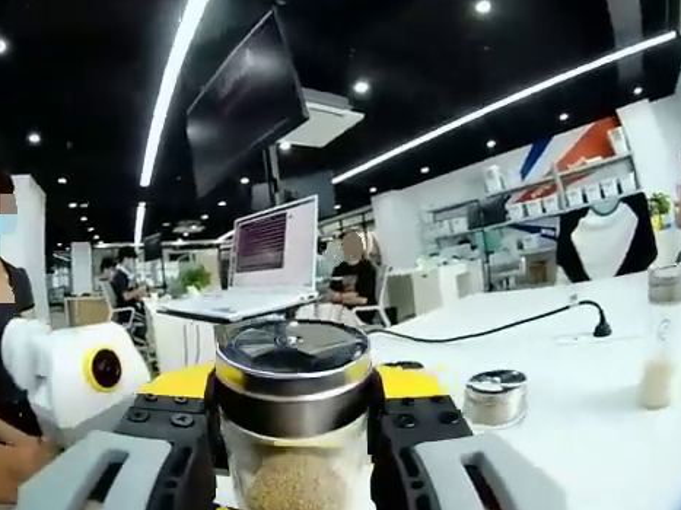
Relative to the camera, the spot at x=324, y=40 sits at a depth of 2.37 metres.
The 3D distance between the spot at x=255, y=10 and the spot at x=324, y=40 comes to 0.73 metres.
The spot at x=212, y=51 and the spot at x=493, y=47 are 2.94 metres apart.
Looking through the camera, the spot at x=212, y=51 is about 2.23 metres away.
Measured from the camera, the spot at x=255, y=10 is 1.88 metres away.
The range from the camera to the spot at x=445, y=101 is 3.59 metres.
